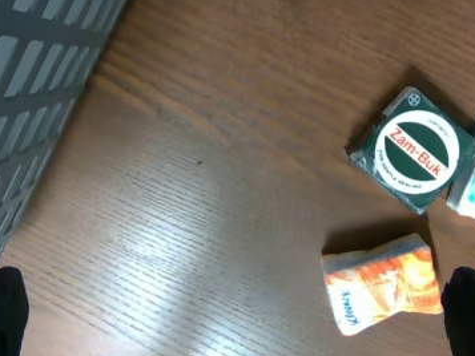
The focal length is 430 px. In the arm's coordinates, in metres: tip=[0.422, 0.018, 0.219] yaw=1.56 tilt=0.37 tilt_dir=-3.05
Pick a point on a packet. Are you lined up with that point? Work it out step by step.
Packet: pixel (379, 279)
Where the gripper would land: (241, 160)
Gap right in the picture: about 0.095 m
Gap up in the picture: about -0.075 m
Picture right, in the arm's axes = (cos(yaw), sin(yaw)) = (cos(1.56), sin(1.56)) = (0.011, 1.000)
Picture up, in the arm's axes = (-sin(yaw), cos(yaw)) = (-1.000, 0.011)
Move = gap right * picture right + gap up * picture up = 0.095 * (0.011, 1.000) + (-0.075) * (-1.000, 0.011) = (0.076, 0.094) m
Goal = tip + move = (0.422, 0.018) + (0.076, 0.094) = (0.498, 0.112) m
Distance to move = sqrt(0.076^2 + 0.094^2) = 0.121 m
Lined up (within 0.02 m)? 0.121 >= 0.02, so no
